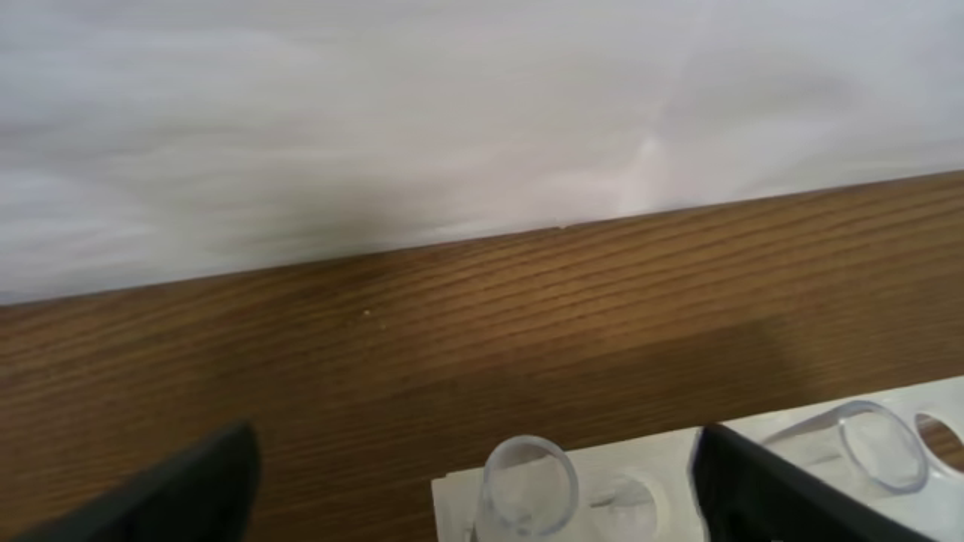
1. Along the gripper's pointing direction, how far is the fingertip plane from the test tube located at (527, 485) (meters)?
about 0.071 meters
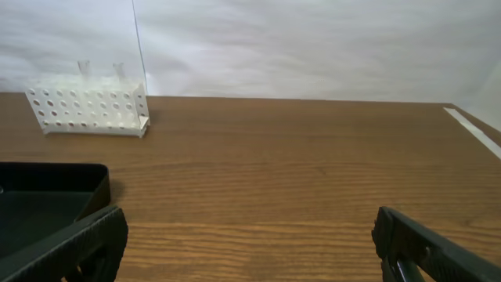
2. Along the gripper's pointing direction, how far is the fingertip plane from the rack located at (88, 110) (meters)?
about 0.308 meters
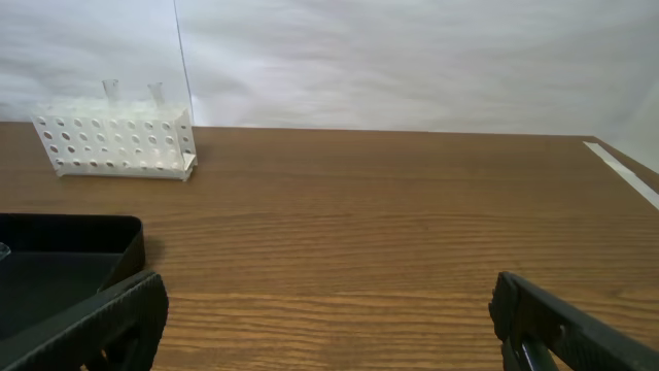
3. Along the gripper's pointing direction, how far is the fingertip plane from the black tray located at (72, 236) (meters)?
about 0.160 meters
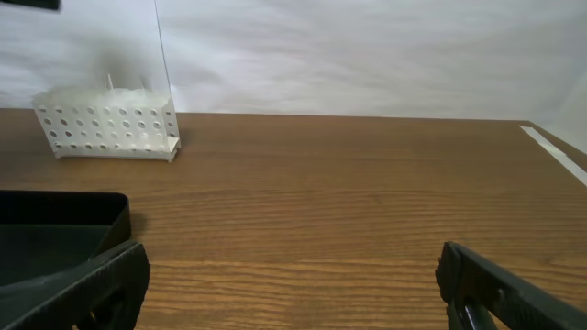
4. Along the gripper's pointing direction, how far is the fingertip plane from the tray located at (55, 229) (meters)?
about 0.151 meters
